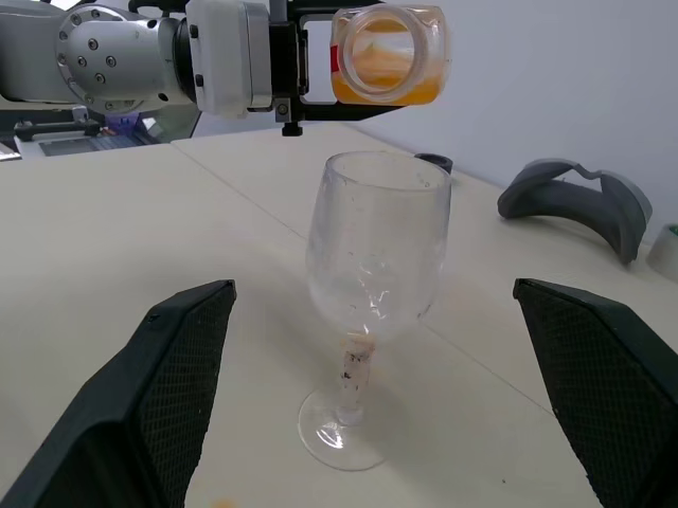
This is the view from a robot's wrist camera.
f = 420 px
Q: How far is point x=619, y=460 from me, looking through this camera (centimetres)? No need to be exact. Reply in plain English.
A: About 7 centimeters.
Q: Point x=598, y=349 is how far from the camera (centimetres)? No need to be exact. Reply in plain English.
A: The camera is 7 centimeters from point x=598, y=349.
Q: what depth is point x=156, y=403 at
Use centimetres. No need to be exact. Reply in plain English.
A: Close to 6 centimeters.
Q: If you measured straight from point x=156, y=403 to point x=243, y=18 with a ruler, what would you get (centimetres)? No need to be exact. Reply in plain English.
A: Just about 19 centimeters.
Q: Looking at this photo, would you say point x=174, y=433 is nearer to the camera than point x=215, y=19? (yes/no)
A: yes
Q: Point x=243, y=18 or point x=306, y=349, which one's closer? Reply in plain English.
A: Point x=243, y=18 sits closer.
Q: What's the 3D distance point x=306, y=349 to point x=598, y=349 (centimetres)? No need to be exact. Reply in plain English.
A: I'd say 27 centimeters.
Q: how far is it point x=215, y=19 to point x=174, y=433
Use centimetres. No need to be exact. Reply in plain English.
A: Roughly 19 centimeters.
